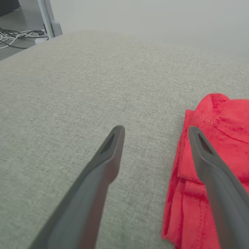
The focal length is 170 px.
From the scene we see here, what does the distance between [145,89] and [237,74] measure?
156 mm

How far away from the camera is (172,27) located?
59.4 centimetres

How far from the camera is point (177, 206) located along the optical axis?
116 millimetres

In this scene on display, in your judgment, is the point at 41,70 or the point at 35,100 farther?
the point at 41,70

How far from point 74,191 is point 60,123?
0.124m

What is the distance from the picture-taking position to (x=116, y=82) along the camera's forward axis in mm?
227

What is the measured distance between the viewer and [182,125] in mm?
166

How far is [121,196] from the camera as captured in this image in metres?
0.129

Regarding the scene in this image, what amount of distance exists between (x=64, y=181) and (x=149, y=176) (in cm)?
6.5

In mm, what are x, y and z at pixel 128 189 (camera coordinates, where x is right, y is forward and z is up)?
(4, 131, -49)

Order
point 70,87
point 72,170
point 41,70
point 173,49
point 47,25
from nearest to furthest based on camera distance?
point 72,170
point 70,87
point 41,70
point 173,49
point 47,25

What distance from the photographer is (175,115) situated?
0.580ft

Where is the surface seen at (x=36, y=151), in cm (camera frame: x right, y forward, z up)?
(-7.4, 16.5, -2.3)

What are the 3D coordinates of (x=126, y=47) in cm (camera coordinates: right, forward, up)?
(0.5, 32.0, 14.6)

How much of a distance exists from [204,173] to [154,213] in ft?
0.200

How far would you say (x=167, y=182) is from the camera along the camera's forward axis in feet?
0.428

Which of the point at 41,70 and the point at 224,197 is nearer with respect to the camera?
the point at 224,197

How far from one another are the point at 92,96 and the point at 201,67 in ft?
0.573

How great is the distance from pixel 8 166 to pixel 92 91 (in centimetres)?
11.1

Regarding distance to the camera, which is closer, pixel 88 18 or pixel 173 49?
pixel 173 49

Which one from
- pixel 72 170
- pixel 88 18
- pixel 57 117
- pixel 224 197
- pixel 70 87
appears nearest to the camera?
pixel 224 197

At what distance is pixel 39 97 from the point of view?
0.721ft

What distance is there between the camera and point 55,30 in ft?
2.913
